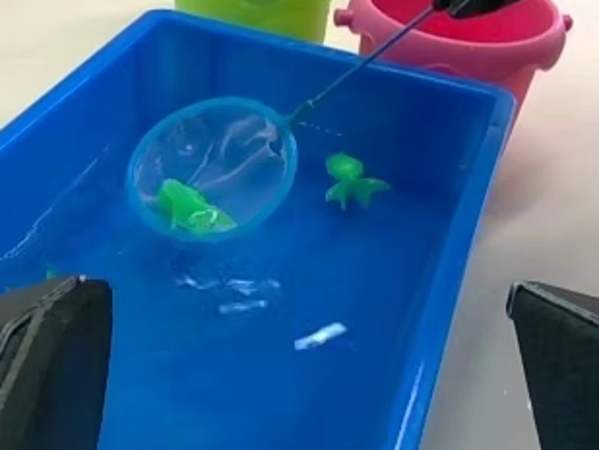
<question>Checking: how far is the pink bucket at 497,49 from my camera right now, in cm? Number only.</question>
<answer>36.2</answer>
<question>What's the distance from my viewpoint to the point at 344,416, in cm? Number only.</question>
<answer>28.1</answer>
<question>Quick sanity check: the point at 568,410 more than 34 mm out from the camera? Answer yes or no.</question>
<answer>yes</answer>
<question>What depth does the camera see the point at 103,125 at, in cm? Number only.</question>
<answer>35.3</answer>
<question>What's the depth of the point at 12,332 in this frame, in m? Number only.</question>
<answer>0.071</answer>
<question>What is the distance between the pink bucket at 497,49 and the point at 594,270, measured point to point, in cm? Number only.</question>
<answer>11.8</answer>
